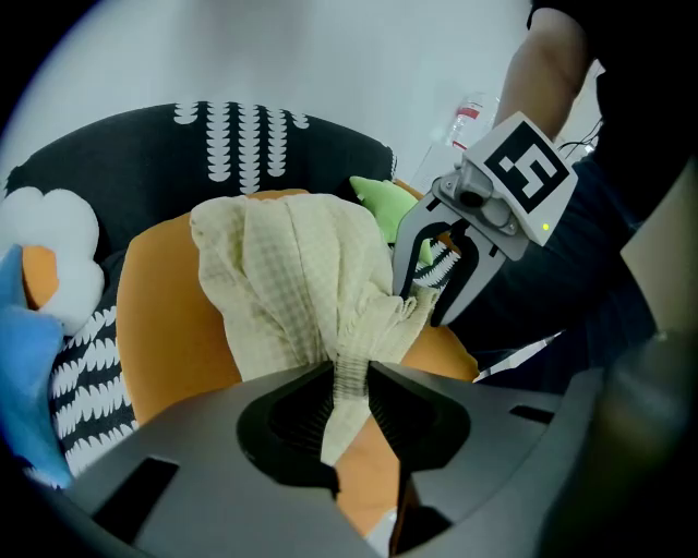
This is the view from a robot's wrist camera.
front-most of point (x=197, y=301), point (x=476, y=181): point (x=476, y=181)
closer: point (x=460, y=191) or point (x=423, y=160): point (x=460, y=191)
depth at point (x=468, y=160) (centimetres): 9.4
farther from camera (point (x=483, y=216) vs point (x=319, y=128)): point (x=319, y=128)
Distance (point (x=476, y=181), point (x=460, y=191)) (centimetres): 1.4
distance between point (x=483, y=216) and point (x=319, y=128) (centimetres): 46.4
